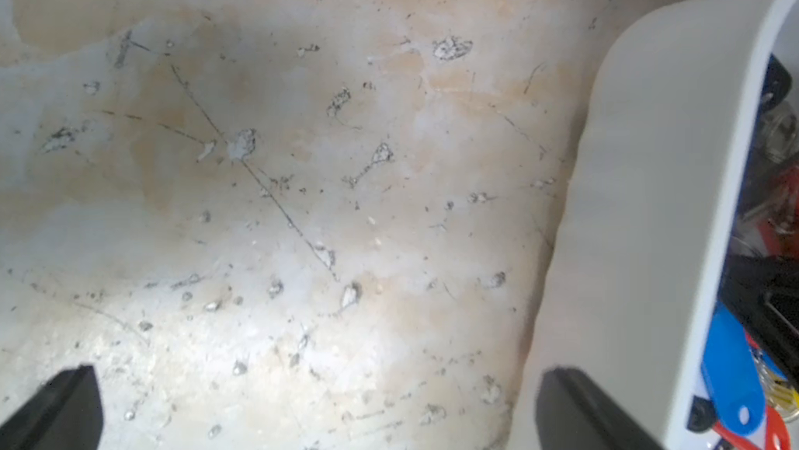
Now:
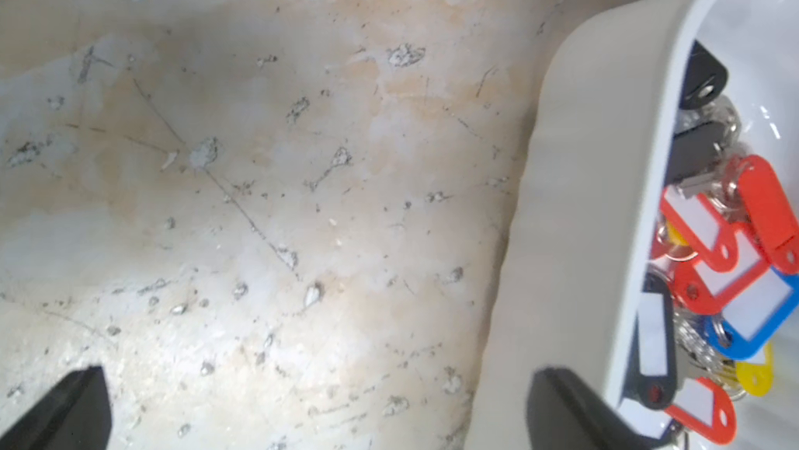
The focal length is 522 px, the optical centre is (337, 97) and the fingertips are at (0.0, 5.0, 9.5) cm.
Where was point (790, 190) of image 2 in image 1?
out of view
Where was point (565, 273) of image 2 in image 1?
[621, 285]
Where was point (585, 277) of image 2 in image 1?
[640, 291]
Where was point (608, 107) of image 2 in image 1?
[673, 108]
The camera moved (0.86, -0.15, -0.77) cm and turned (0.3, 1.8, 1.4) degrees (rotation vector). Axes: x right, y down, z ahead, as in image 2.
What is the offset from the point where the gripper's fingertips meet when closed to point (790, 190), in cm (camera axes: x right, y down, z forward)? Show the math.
In image 1: out of view, so can't triangulate
Depth by eye ≈ 23.5 cm
Right of the camera ≈ 20.6 cm
Down from the camera ≈ 4.0 cm
From the fingertips = (right, down, depth) - fingertips = (20.6, 4.0, 23.5) - (0.0, 5.0, 9.5) = (20.6, -1.0, 14.0) cm
Would the fingertips close on that exact spot? no
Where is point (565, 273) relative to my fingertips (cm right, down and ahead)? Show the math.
In image 1: (621, 285)
Lens distortion: small
With the camera's turn undone = (621, 285) rotated by (-0.3, -1.8, -1.4) degrees = (605, 278)
Disparity in x = 605 - 565 = 40 px
Pixels from centre = 605 - 337 = 268 px
Depth = (focal length · move right - pixels from centre · move ahead) / disparity = (522 · 0.86 - 268 · (-0.77)) / 40 = (448.92 - (-206.36)) / 40 = 655.28 / 40 = 16.4 cm
Right of the camera ≈ 7.2 cm
Down from the camera ≈ 5.2 cm
From the fingertips = (right, down, depth) - fingertips = (7.2, 5.2, 16.4) - (0.0, 5.0, 9.5) = (7.2, 0.2, 6.9) cm
Would the fingertips close on that exact spot? no
